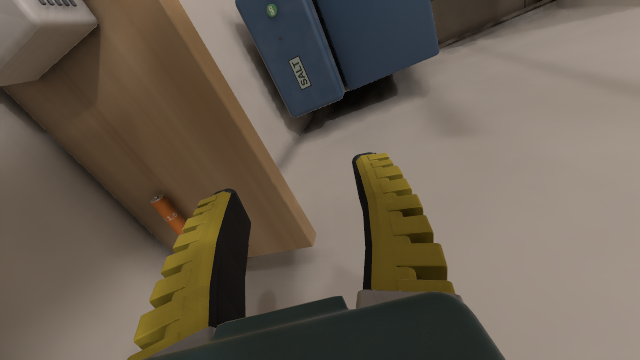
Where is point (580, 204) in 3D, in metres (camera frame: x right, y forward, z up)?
(0.236, 0.215, -0.022)

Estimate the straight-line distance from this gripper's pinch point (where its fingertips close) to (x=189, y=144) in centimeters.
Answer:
13.3

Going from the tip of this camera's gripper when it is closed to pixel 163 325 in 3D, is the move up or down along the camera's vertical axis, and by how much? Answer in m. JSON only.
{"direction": "down", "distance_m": 0.031}

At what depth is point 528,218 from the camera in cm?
22.5

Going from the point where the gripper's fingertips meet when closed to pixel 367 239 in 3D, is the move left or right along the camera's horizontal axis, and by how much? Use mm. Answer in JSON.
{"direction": "right", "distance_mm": 28}

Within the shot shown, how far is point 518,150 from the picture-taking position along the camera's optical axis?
30.6 centimetres

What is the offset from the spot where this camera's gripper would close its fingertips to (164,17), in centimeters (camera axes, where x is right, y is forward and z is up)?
(-9.1, 1.8, 11.7)

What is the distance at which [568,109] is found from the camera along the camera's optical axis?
33.1cm

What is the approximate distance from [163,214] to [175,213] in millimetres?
11

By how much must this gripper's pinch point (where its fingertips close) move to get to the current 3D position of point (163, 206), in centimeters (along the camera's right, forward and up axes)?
(-15.2, 10.9, -1.8)

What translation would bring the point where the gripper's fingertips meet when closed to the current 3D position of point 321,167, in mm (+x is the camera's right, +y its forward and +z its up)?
(16, 379, 37)

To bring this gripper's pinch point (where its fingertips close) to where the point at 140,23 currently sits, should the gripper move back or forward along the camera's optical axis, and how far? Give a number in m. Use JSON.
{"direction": "forward", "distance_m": 0.023}

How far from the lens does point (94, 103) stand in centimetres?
20.6

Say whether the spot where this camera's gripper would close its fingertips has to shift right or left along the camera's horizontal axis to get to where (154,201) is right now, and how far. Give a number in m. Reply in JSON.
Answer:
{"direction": "left", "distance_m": 0.158}

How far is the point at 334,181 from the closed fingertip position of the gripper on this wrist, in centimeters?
30.5

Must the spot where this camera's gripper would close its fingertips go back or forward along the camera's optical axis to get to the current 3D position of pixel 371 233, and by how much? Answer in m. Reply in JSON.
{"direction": "back", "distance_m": 0.059}

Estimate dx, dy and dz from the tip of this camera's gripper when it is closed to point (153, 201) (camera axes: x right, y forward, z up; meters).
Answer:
(-0.159, 0.105, -0.013)

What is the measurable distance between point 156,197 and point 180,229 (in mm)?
43

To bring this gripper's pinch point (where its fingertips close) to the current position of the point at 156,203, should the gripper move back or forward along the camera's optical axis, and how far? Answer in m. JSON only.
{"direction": "forward", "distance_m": 0.105}
